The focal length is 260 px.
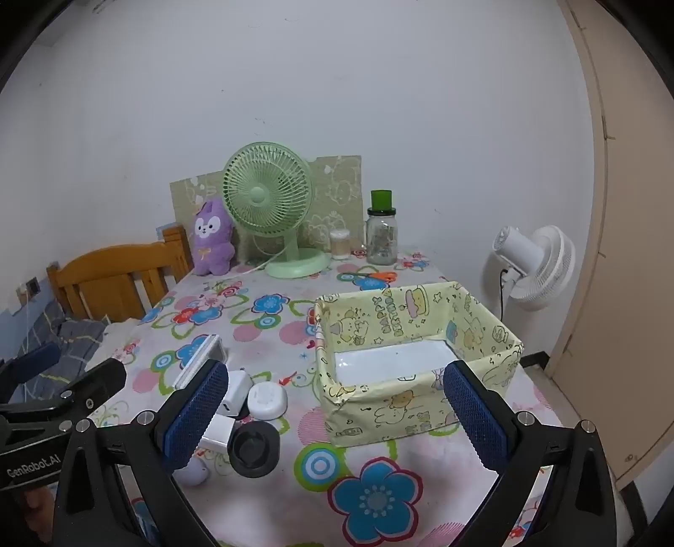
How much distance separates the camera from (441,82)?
21.55 inches

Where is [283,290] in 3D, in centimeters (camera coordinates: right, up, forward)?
(-11.2, -0.3, 56.4)

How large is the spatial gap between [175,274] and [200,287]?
0.221 meters

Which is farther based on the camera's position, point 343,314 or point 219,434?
point 343,314

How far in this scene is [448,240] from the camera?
775 millimetres

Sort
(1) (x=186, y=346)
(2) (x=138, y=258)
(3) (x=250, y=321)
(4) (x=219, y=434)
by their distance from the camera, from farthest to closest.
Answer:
(2) (x=138, y=258), (3) (x=250, y=321), (1) (x=186, y=346), (4) (x=219, y=434)

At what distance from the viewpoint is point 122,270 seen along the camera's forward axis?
0.725 m

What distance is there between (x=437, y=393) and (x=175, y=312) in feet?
1.781

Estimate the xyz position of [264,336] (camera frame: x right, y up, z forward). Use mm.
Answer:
(-116, -79, 415)

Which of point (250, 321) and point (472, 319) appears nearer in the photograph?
point (472, 319)

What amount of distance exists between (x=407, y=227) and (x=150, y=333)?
73.7 centimetres

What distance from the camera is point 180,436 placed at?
0.060 metres

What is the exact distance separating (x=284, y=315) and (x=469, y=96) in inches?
32.78

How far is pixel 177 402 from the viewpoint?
69mm

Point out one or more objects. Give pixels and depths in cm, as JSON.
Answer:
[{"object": "yellow patterned box", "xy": [417, 358], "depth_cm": 32.9}, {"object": "white fan", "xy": [535, 265], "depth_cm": 59.9}]

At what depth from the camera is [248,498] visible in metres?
0.174

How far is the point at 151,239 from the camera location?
72.3cm

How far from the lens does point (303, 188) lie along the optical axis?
0.499 m
